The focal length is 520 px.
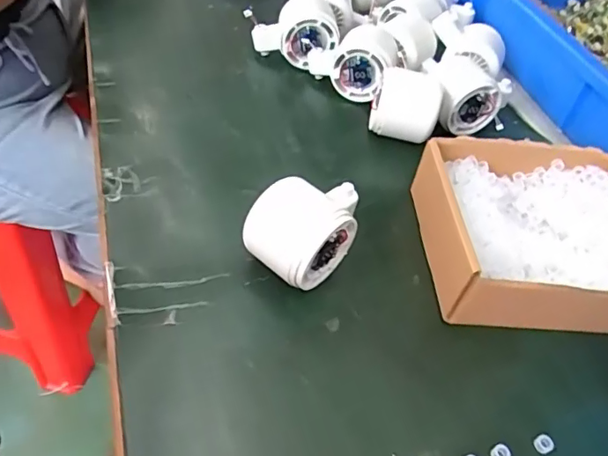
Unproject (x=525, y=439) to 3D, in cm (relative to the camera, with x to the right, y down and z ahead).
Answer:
(12.6, 12.1, 29.9)

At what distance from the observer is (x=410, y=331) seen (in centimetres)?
34.1

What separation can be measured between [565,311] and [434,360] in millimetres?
89

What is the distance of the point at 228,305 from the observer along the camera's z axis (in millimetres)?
327

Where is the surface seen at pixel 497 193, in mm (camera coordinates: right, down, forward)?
(146, -26, 396)

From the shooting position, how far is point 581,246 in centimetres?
38.1

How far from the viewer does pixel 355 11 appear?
57.6cm

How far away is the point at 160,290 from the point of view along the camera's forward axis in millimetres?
324

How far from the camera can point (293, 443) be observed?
0.920 ft

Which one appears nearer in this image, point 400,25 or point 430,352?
point 430,352

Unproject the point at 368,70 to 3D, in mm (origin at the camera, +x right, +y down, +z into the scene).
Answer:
(60, -147, 490)

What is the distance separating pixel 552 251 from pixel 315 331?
183 millimetres

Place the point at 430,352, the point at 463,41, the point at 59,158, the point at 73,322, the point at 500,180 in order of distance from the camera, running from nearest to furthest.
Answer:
the point at 430,352, the point at 500,180, the point at 463,41, the point at 59,158, the point at 73,322

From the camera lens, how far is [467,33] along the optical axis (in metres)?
0.535

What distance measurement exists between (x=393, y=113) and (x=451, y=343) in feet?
0.682

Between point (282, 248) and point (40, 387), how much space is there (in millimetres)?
902

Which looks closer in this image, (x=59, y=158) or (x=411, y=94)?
(x=411, y=94)

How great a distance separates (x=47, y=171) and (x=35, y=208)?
0.162 feet

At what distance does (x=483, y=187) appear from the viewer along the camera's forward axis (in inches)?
15.39

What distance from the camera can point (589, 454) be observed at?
300mm

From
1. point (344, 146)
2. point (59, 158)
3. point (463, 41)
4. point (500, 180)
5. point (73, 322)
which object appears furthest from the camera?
point (73, 322)

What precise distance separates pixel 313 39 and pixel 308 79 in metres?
0.041

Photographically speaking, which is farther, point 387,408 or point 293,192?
point 293,192
